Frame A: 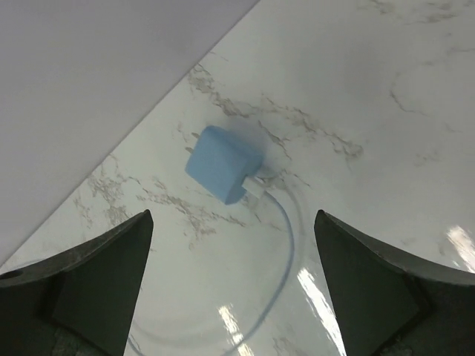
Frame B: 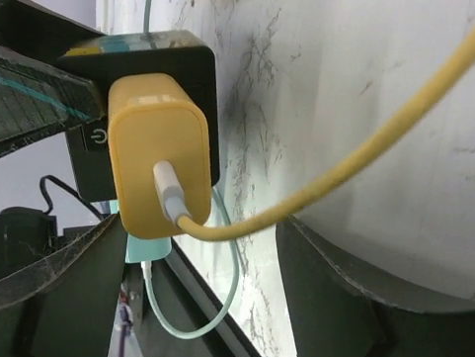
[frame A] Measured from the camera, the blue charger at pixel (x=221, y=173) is 0.199 meters away.
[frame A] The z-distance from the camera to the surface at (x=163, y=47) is 0.208 meters.
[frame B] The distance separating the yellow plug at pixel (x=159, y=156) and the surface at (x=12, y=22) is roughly 0.123 meters.
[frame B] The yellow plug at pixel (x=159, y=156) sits 0.104 meters from the camera.
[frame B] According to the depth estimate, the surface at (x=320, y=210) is 0.138 meters from the camera.
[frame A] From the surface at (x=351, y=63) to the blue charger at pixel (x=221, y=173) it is 0.109 meters.
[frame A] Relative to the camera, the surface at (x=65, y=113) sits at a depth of 0.219 meters.
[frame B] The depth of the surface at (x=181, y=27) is 0.249 meters.
